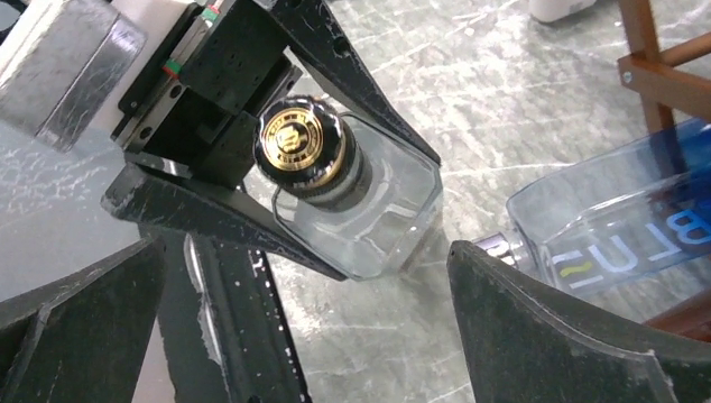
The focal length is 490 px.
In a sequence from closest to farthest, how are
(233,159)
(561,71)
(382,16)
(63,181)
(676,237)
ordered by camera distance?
(233,159) → (676,237) → (561,71) → (382,16) → (63,181)

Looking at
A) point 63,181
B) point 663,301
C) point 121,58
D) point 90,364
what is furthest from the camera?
point 63,181

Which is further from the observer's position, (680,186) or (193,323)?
(193,323)

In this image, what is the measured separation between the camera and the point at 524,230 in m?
0.31

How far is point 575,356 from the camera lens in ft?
0.25

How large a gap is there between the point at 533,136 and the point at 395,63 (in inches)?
5.72

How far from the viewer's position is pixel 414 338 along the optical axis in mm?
389

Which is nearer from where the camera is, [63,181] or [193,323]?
[193,323]

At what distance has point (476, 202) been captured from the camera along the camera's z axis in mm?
409

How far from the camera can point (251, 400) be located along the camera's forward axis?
0.40 m

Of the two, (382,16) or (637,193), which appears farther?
(382,16)

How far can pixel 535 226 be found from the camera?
30.1 centimetres

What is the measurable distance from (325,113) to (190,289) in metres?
0.35

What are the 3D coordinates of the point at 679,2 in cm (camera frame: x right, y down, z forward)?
(26.9, -16.6, 41.7)

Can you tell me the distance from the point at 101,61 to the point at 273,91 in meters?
0.13

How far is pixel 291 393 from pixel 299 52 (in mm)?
297

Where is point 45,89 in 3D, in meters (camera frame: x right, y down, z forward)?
(-0.081, -0.029, 0.120)

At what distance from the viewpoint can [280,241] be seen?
0.734 ft

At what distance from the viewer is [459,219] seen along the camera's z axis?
1.339 ft

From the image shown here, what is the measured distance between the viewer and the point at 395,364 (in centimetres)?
38.6

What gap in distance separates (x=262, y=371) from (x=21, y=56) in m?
0.34

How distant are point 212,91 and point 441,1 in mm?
351

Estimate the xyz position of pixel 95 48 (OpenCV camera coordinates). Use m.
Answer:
(-0.068, -0.040, 0.122)
